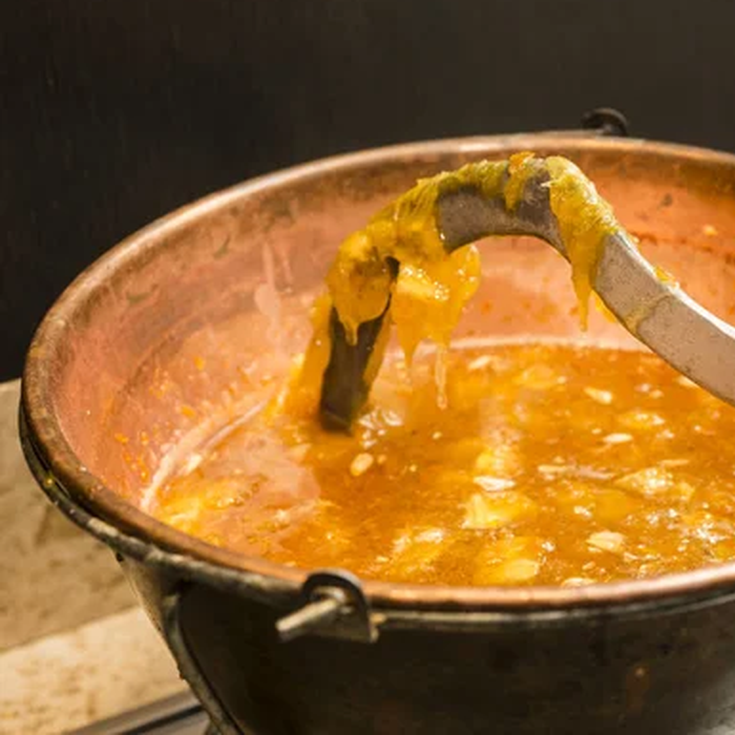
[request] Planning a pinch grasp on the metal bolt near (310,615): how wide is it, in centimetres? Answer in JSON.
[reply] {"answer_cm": 1.1}
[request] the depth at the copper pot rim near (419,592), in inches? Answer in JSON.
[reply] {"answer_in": 34.1}
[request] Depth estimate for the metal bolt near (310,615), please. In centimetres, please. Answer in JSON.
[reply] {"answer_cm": 85.8}
